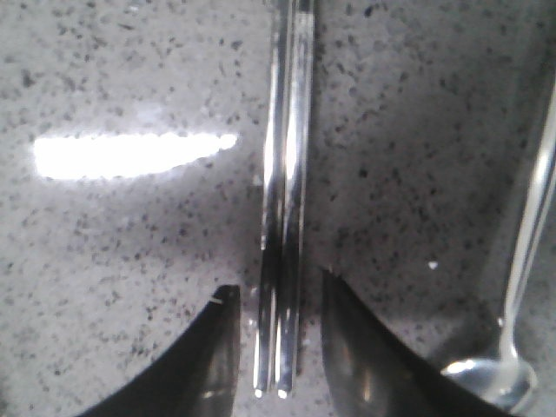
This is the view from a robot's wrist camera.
1. Based on this photo, what's the distance between the spot at pixel (x=527, y=279) and the spot at pixel (x=285, y=316) (millimeters)? No need to be exact. Number only.
74
2. Measure the spot at pixel (x=102, y=76) to the spot at pixel (x=418, y=195), straight line. (Unit: millimeters) No need to be exact. Number only.
92
3. How far is the spot at pixel (x=15, y=26) from me, looking through this camera (millimeters)? No need to be exact. Number only.
110
4. What is the depth value of the spot at pixel (x=294, y=181) (millimeters)? No need to be exact. Number only.
121
5. Check whether the distance from the camera to the spot at pixel (x=285, y=316) exceeds 210 mm.
No
